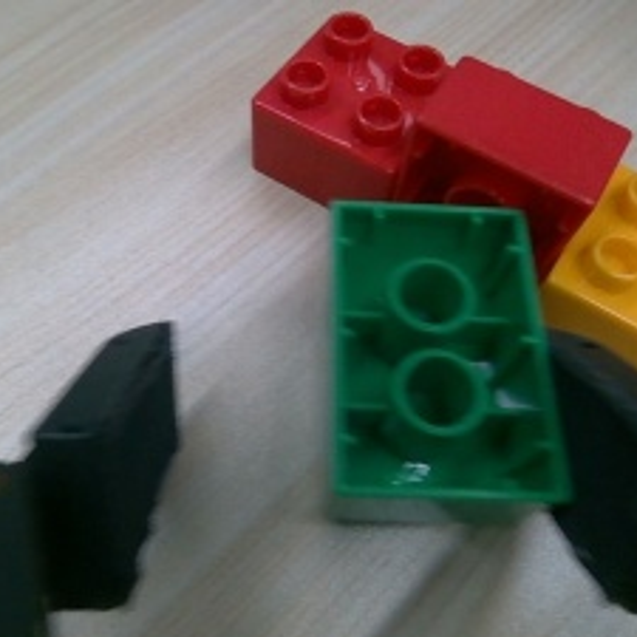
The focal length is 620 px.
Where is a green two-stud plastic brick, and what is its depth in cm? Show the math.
Pixel: (420, 270)
Endpoints: (336, 354), (546, 352)
Apparent span = sqrt((546 - 336)^2 + (354 - 352)^2) = 210 px
Actual span ≈ 2.7 cm
Depth = focal length * actual span / apparent span = 620 * 2.7 / 210 = 8.0 cm
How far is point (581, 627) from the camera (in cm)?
9.7
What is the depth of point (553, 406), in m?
0.075
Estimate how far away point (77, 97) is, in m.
0.142
